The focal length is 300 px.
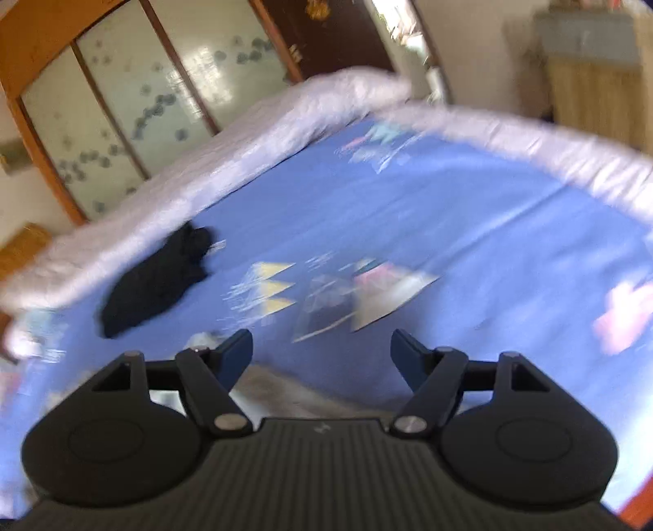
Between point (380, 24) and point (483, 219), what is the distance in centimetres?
243.1

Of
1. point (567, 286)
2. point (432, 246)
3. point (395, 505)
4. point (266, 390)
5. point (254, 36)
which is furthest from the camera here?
point (254, 36)

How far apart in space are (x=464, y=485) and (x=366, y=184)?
1.579ft

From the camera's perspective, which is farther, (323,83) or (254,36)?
(254,36)

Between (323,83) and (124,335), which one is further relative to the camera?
(323,83)

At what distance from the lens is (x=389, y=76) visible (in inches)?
30.42

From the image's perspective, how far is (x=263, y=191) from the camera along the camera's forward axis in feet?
2.263

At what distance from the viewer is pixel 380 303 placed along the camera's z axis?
0.282 meters

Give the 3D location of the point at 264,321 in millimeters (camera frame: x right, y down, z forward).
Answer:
(-64, 65, 341)

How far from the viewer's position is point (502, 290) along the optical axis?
0.222 meters

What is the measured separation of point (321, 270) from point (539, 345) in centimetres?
25.4

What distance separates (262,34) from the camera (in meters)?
1.631

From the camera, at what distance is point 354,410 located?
0.209 m

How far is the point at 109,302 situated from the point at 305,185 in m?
0.464

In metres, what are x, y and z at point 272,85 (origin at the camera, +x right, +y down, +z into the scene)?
(-0.332, -1.233, 1.831)

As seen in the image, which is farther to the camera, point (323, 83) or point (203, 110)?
point (203, 110)

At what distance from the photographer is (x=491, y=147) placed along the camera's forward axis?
397mm

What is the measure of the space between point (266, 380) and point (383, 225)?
231mm

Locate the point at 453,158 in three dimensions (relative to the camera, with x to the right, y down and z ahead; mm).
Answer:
(204, -163, 420)

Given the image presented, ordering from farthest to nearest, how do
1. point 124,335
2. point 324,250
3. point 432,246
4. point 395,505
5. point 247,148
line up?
point 247,148 > point 124,335 > point 324,250 > point 432,246 > point 395,505

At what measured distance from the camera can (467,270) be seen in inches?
10.13

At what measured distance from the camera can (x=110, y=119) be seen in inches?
62.92

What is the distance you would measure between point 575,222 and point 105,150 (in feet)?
8.059
